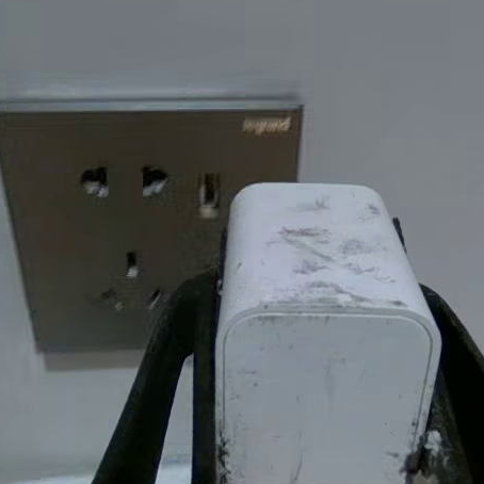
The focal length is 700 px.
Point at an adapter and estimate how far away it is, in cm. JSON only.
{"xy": [323, 382], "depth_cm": 9.3}
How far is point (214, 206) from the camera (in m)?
0.222
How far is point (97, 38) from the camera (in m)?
0.195
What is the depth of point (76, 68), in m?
0.199
